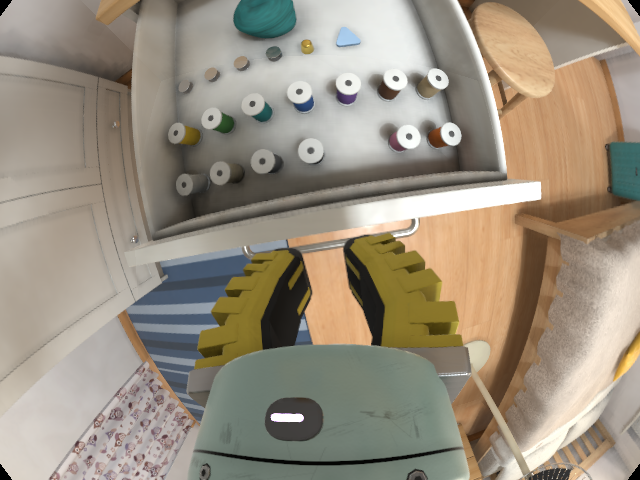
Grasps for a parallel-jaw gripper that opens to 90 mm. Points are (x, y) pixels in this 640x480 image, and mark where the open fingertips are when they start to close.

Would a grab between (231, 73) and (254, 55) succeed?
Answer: Yes

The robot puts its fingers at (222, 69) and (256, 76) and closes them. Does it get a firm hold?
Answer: No

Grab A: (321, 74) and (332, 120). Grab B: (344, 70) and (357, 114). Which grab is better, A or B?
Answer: B

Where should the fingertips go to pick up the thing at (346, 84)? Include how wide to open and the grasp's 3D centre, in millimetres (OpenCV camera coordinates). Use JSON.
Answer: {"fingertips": [[327, 89], [367, 96]], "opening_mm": 48, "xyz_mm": [33, -178, 244]}

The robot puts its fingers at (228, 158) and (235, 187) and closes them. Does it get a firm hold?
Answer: Yes

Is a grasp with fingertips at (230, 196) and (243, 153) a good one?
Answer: No

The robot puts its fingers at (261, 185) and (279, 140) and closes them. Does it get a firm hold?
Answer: No

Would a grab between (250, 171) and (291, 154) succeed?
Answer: Yes

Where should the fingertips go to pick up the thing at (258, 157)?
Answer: [[247, 162], [294, 163]]

